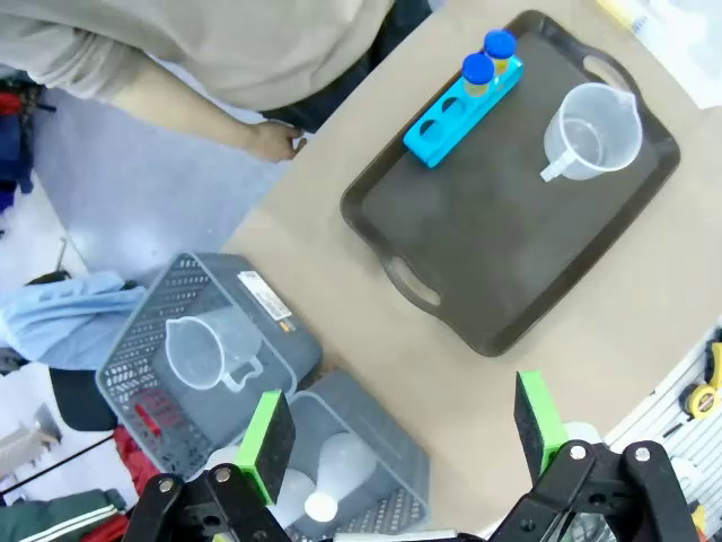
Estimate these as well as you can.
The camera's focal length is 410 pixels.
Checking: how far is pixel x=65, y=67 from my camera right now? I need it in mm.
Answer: 331mm.
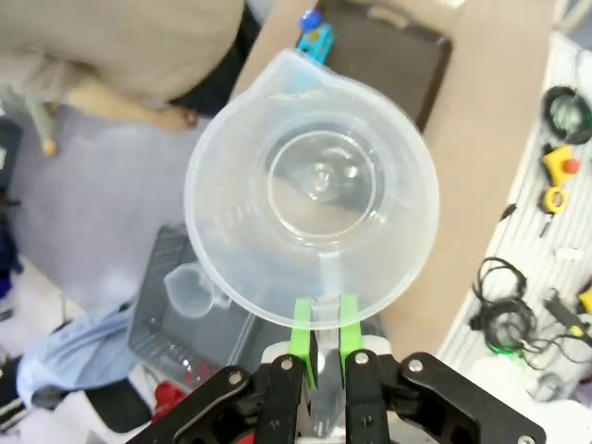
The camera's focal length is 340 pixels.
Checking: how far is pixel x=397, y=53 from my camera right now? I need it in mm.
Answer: 581mm.
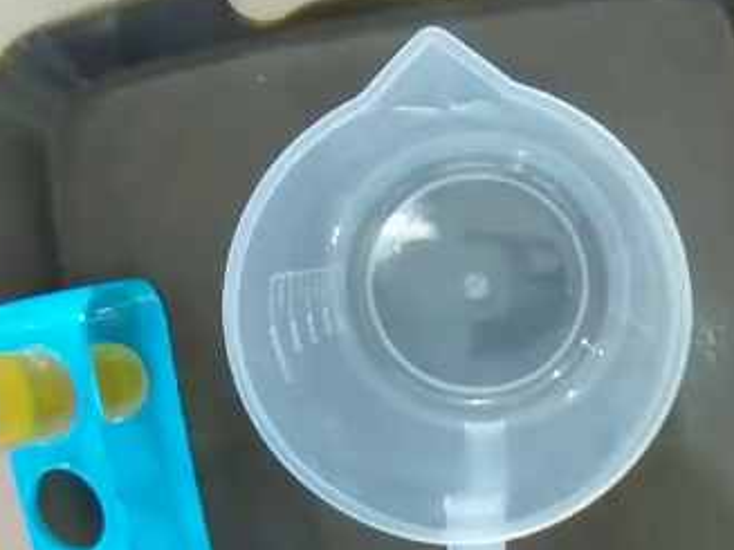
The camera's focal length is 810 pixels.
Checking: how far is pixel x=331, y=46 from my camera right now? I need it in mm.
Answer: 278mm.
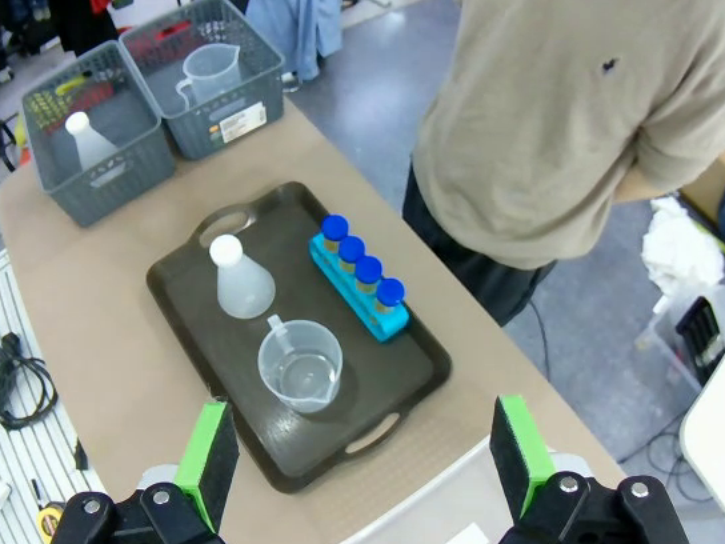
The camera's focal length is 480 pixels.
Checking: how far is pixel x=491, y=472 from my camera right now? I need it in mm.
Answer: 593mm.
